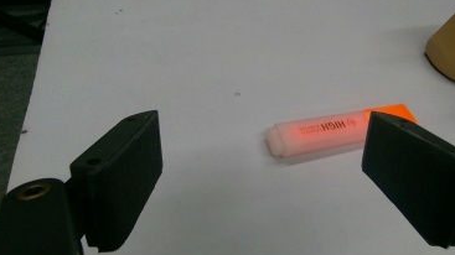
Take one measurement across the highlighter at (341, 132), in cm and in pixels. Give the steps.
Real span: about 2.7 cm
Opposite edges: (338, 114), (344, 150)
Span in pixels = sqrt((344 - 338)^2 + (150 - 114)^2) = 36 px
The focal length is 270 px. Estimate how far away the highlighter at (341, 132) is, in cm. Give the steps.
Depth = focal length * real span / span in pixels = 270 * 2.7 / 36 = 20.2 cm
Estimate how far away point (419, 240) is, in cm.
16.8
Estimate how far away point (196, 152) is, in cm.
18.8
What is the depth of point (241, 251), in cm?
15.4
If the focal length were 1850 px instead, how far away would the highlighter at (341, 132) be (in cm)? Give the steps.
Depth = focal length * real span / span in pixels = 1850 * 2.7 / 36 = 138.8 cm
